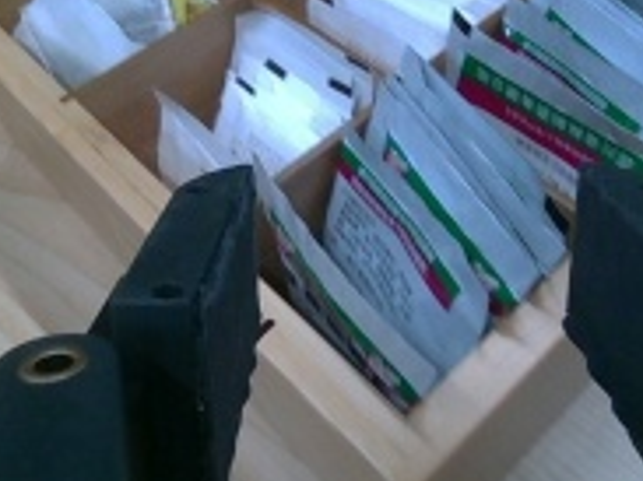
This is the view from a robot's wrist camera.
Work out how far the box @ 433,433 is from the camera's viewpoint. ~16.0 centimeters
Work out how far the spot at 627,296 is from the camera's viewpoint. ~8.6 centimeters
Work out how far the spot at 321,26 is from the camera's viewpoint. ~24.3 centimeters
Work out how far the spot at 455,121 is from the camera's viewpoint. ~18.4 centimeters
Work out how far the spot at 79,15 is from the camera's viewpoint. ~24.9 centimeters
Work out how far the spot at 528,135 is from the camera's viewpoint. ~20.5 centimeters
